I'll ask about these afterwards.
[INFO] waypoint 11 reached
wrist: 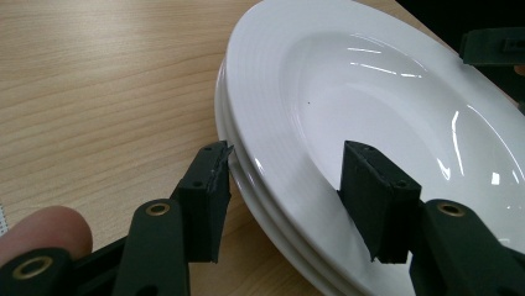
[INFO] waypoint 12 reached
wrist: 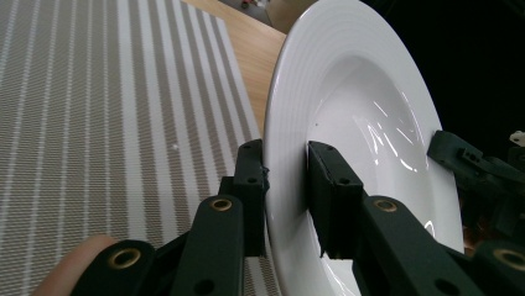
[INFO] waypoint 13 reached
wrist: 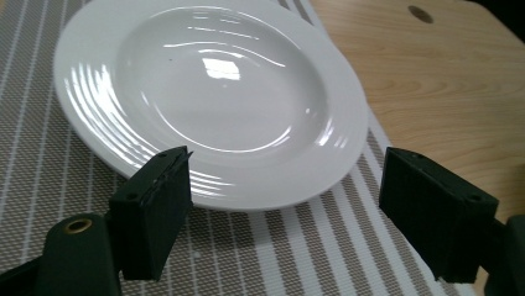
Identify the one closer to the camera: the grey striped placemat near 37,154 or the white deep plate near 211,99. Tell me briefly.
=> It's the grey striped placemat.
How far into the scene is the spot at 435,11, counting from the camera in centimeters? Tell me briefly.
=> I'd say 47.2cm.
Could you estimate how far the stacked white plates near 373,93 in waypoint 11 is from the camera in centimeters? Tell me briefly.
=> I'd estimate 19.6cm.
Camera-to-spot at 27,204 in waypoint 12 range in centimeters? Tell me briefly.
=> Estimated at 15.4cm.
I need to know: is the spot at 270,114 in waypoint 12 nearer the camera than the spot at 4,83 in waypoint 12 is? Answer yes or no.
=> Yes.
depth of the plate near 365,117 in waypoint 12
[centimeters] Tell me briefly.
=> That's 18.7cm.
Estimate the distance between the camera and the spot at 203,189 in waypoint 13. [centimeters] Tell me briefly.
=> 13.6cm or so.
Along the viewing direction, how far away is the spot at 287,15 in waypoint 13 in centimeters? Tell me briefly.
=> The spot at 287,15 in waypoint 13 sits about 24.8cm away.
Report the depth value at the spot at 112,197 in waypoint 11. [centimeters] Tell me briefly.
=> I'd say 12.0cm.
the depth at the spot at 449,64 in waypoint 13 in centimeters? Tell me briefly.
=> About 37.7cm from the camera.
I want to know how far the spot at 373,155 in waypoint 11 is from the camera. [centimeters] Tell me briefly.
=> The depth is 8.3cm.
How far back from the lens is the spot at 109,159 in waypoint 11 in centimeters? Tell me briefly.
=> It's roughly 12.9cm from the lens.
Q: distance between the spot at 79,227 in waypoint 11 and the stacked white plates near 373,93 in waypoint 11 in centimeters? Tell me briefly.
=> Just about 19.1cm.
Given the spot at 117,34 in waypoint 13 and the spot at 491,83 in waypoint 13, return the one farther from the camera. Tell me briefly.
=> The spot at 491,83 in waypoint 13, it's more distant.
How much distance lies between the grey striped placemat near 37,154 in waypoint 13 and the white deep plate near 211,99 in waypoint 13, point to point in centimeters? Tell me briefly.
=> They're about 11.3cm apart.
